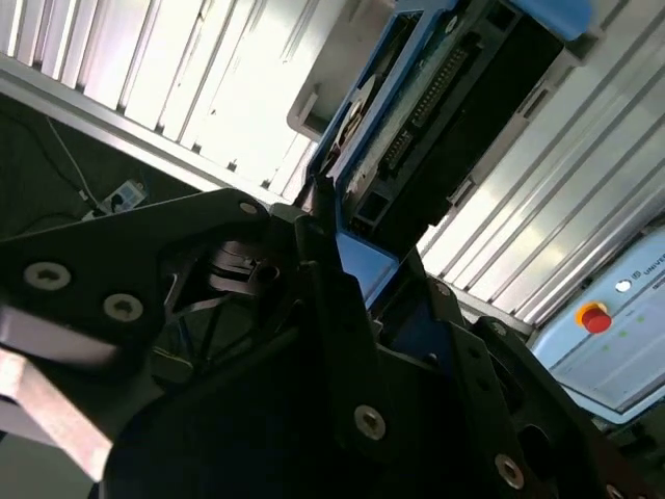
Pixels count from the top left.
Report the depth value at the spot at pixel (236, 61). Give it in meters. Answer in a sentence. The z-distance from the camera to the spot at pixel (236, 61) is 0.385 meters.
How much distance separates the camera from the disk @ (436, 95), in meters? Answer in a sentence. The range from the camera to the disk @ (436, 95) is 0.103 meters.
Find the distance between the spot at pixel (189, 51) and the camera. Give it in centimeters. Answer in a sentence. The spot at pixel (189, 51) sits 37.9 centimeters from the camera.
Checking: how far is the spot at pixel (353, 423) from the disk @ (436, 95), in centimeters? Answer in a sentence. The Euclidean distance from the spot at pixel (353, 423) to the disk @ (436, 95) measures 8.0 centimeters.
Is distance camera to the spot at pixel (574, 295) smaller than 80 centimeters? yes
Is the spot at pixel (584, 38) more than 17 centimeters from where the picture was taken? yes
